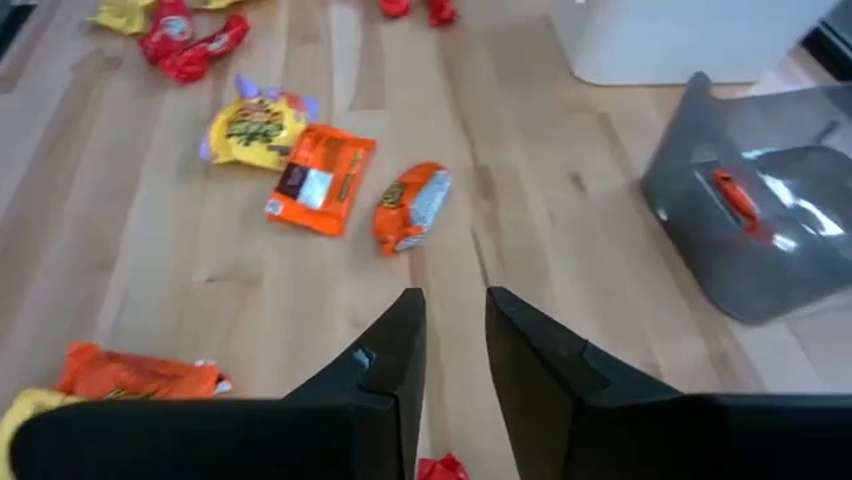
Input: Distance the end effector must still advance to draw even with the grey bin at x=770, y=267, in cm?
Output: 10.1 cm
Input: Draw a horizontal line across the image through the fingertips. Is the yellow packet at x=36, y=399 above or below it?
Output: below
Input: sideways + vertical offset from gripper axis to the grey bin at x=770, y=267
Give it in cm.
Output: 16.3 cm to the right, 3.4 cm down
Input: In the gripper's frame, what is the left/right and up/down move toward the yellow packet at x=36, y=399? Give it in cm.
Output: 19.1 cm to the left, 8.5 cm down
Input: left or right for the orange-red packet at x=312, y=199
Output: left
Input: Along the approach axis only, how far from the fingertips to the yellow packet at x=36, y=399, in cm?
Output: 6.5 cm
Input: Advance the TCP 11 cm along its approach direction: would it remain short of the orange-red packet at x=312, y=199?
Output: yes
